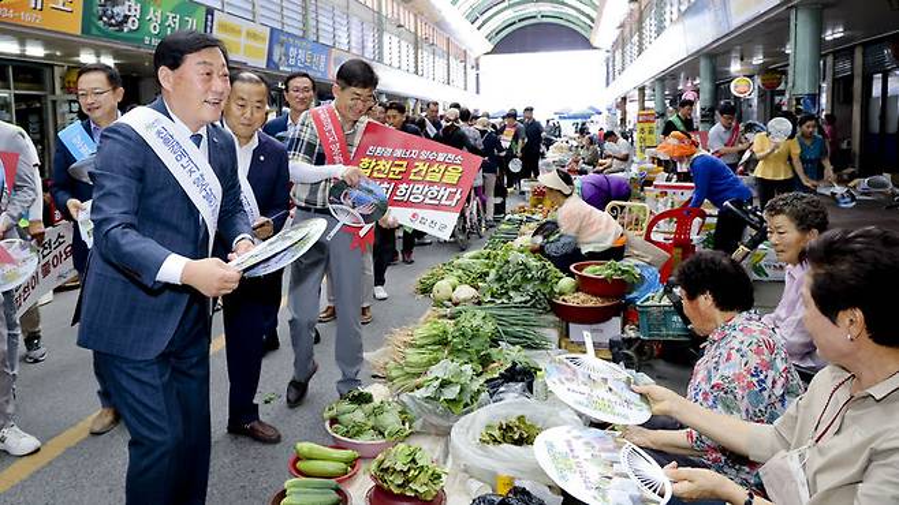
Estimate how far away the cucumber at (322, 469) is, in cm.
302.7
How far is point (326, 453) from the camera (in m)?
3.115
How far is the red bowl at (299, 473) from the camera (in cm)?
307.8
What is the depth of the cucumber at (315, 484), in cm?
282.0
